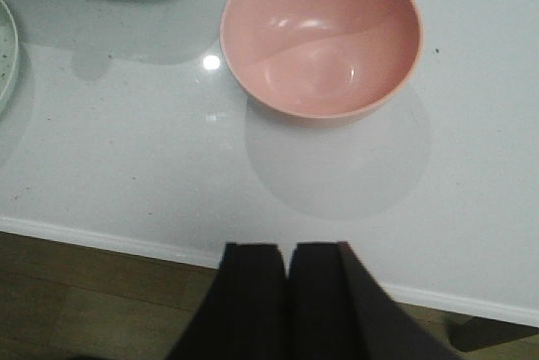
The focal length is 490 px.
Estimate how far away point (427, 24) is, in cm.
39.7
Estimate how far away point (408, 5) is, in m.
0.342
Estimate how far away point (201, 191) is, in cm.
34.2
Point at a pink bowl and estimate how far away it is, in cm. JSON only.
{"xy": [322, 33], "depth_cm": 37.8}
